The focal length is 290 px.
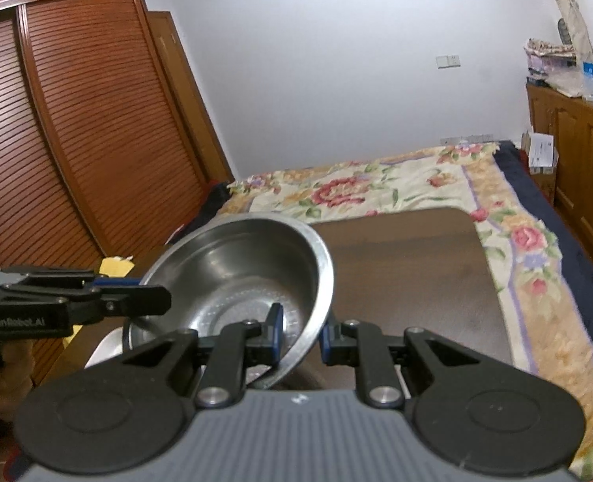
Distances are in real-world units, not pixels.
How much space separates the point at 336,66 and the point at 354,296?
191.6cm

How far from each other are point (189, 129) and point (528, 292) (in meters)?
1.51

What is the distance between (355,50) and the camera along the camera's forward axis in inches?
64.52

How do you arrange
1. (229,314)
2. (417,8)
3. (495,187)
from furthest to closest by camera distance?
(417,8) → (495,187) → (229,314)

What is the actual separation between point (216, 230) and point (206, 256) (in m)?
0.02

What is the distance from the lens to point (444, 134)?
5.797ft

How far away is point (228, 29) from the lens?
1.76 metres

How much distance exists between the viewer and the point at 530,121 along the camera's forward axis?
1430mm

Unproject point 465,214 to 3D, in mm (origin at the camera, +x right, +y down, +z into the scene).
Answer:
(229, -36, 351)

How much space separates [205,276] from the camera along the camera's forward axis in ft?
0.61

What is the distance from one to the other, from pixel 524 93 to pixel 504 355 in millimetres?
2128

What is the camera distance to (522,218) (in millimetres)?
665

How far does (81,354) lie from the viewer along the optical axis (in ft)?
1.22

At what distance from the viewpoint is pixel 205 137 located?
7.137 ft

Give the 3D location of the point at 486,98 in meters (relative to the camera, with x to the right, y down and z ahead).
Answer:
(1.282, -0.972, 1.509)

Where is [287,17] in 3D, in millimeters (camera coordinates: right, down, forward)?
(-71, -1557, 1614)

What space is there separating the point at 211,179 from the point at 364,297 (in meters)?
1.34

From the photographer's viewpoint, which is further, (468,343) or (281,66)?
(281,66)

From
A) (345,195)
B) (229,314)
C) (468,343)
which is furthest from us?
(345,195)

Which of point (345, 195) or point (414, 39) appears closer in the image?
point (345, 195)

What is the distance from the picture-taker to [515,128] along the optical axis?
1527 mm

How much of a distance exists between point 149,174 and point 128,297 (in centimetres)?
118.1

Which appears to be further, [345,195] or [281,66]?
[281,66]
